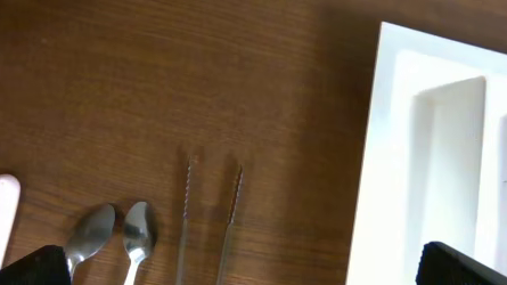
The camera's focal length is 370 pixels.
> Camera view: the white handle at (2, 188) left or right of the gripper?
left
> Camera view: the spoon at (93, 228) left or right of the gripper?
left
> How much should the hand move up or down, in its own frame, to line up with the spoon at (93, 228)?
10.9 cm down
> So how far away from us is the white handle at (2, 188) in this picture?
27.1 cm
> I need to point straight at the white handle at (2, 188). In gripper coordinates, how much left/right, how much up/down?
18.0 cm to the left, 8.4 cm down
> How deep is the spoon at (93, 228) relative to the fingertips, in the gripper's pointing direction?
14.0 cm
